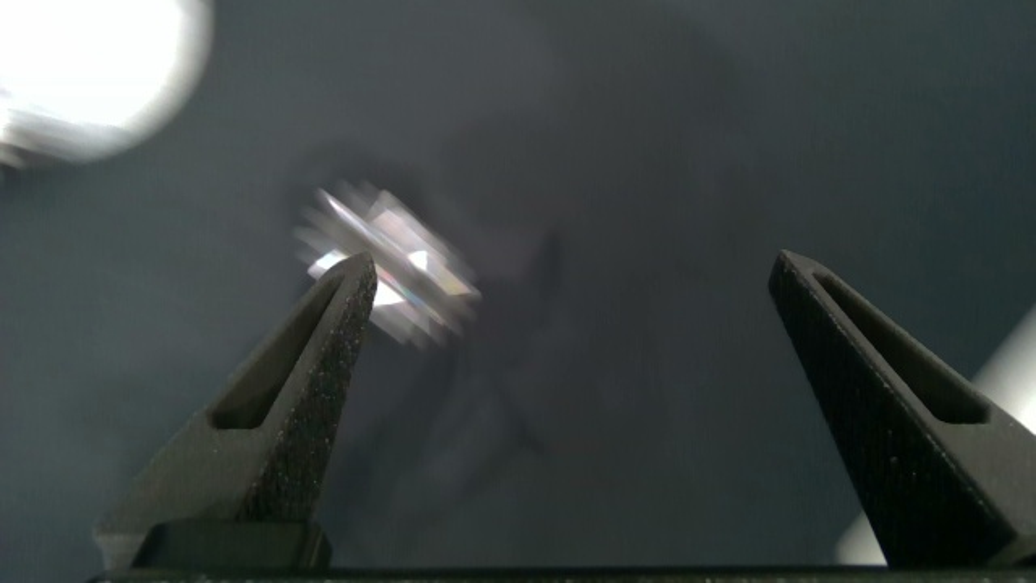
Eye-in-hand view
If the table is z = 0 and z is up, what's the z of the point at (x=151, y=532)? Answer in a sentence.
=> Its height is 20.1 cm.
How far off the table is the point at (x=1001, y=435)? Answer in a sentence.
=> It's 21.3 cm up.
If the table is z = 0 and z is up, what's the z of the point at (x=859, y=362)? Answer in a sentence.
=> It's 19.4 cm up.
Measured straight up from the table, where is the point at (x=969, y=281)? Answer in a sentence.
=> Its height is 0.0 cm.
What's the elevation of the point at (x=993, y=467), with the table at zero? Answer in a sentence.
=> Its height is 21.7 cm.
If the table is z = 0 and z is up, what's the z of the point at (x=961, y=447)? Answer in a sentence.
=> It's 21.4 cm up.
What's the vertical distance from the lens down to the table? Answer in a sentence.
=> It's 26.2 cm up.
